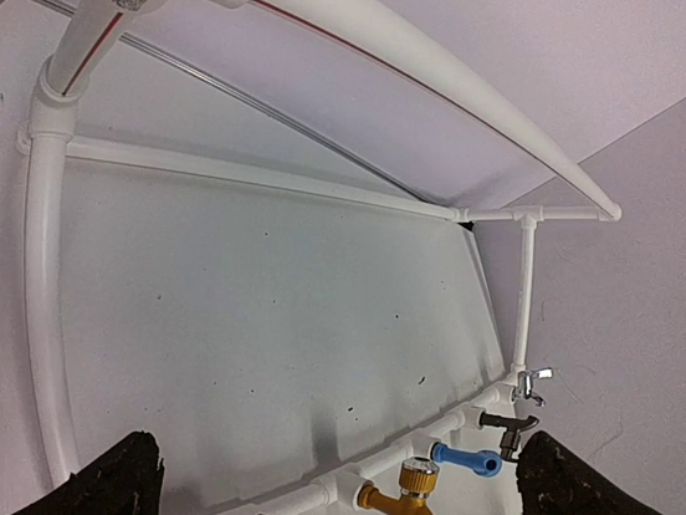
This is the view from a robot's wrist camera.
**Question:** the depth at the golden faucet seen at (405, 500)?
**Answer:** 0.371 m

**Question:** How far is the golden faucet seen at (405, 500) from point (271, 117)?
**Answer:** 0.597 m

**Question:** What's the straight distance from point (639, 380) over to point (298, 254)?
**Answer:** 0.693 m

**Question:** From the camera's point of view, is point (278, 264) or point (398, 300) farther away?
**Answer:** point (398, 300)

